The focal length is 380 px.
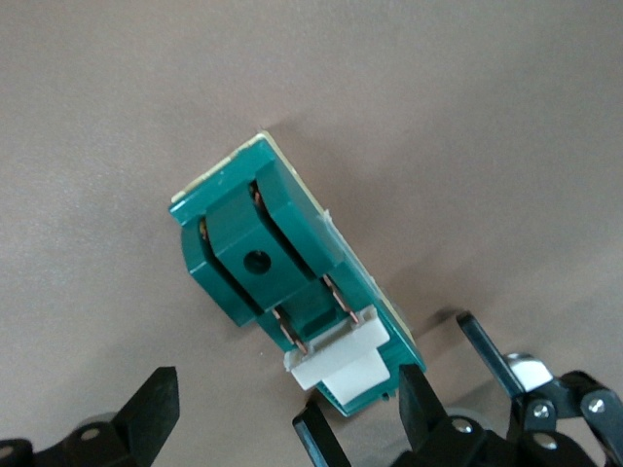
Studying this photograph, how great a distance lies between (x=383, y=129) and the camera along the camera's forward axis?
15.1cm

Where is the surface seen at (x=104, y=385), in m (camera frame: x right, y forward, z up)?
(-0.106, 0.190, -0.077)

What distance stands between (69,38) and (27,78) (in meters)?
0.022

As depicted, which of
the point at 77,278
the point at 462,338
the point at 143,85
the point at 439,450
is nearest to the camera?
the point at 439,450

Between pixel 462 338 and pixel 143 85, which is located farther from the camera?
pixel 462 338

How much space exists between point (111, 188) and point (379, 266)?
12.0 cm

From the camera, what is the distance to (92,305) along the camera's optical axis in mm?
173

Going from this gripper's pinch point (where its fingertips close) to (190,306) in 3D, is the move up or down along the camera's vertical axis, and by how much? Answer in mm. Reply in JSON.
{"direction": "up", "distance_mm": 26}

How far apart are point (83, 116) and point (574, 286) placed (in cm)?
23.2

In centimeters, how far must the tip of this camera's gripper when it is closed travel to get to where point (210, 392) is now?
5.7

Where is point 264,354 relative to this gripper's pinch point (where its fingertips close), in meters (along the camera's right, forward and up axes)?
(-0.014, 0.024, 0.000)

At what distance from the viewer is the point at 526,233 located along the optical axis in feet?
0.564

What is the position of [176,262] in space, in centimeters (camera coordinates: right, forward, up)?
(-6.1, 16.7, -1.2)

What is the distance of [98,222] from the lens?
159 mm

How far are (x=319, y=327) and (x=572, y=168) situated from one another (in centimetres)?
12.9

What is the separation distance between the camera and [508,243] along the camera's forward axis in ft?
0.568

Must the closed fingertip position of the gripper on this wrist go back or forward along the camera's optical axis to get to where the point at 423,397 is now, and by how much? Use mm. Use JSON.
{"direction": "back", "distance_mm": 43}

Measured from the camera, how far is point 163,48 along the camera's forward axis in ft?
0.448

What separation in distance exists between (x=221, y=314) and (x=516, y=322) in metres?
0.147

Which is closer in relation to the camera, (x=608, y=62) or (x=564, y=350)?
(x=608, y=62)

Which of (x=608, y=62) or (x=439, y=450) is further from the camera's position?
(x=608, y=62)

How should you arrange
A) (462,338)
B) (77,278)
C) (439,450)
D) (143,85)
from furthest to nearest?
(462,338), (77,278), (143,85), (439,450)

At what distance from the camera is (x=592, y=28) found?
5.62 inches

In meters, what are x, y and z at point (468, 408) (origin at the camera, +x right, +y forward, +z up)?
(0.086, 0.208, -0.097)

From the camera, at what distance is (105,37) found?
13.4 centimetres

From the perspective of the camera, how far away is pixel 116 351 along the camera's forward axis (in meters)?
0.183

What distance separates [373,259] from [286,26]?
10.1 cm
